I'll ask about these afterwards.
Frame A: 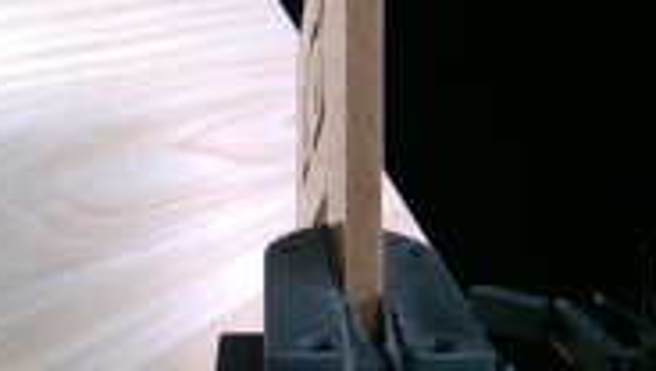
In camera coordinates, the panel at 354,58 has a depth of 9.6 cm.
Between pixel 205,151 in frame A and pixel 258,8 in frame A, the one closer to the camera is pixel 205,151 in frame A.
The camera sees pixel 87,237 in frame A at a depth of 26.5 cm.
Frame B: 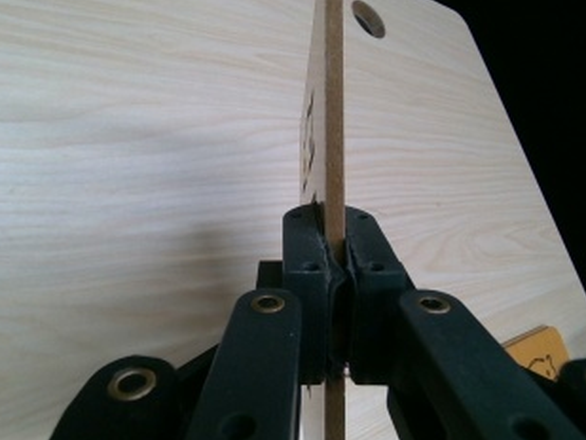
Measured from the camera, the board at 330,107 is 9.3 cm away.
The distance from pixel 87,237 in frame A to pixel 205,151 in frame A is 8.3 cm.
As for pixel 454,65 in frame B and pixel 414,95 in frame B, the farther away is pixel 454,65 in frame B.
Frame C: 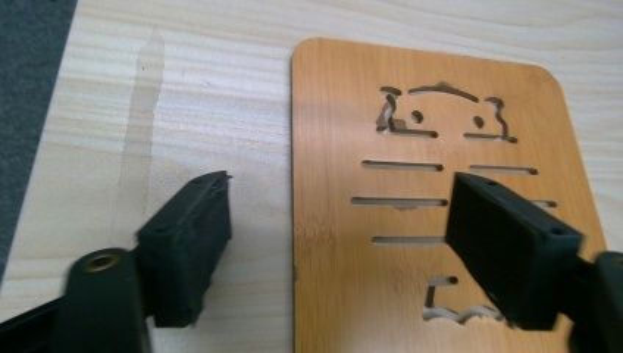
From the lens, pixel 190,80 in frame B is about 27.5 cm away.
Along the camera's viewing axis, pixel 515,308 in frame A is 41.2 cm out.
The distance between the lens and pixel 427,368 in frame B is 6.1 cm.
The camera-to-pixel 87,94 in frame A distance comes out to 30.1 cm.
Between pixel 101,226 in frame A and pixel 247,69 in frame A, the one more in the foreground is pixel 101,226 in frame A.
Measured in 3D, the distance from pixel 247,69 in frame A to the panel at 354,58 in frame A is 30.3 cm.
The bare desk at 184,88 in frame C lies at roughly 12.5 cm from the camera.
